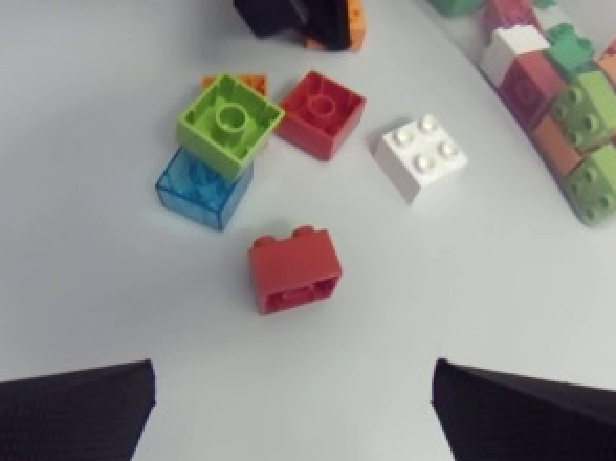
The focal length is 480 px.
- Say how far the white brick at (422, 154) is from the green brick at (229, 118).
- About 90 millimeters
- Can the hand, opened 20 millimeters, get around the red brick at (292, 265)? Reply YES or NO.
- NO
- what is distance between the blue brick at (198, 185) and the red brick at (292, 265)
- About 56 millimeters
- Tell me which of the white brick at (422, 154) and the red brick at (292, 265) is more distant from the lens.
- The white brick
- How much distance separates the camera from the blue brick at (198, 185)?
- About 198 millimeters
